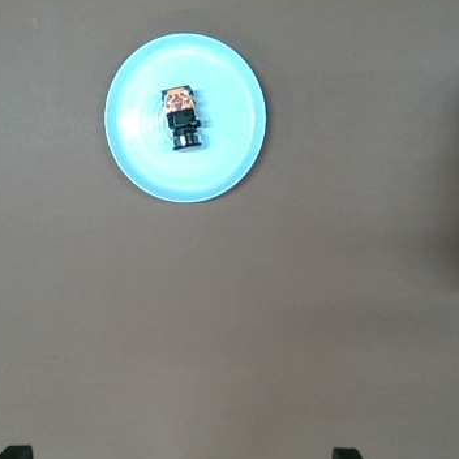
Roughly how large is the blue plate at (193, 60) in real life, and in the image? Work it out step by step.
Physical size ~ 18.4 cm
Opposite edges: (185, 34), (185, 201)
Size in the image = 201 - 34 = 167 px
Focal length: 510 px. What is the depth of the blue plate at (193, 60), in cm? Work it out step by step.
Distance from the camera = focal length * physical size / size in the image = 510 * 18.4 / 167 = 56.2 cm
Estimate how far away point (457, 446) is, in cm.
66.0
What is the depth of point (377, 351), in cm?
63.9
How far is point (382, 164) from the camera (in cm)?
58.6
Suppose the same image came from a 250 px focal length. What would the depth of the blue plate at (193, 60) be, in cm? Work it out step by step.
Distance from the camera = focal length * physical size / size in the image = 250 * 18.4 / 167 = 27.5 cm
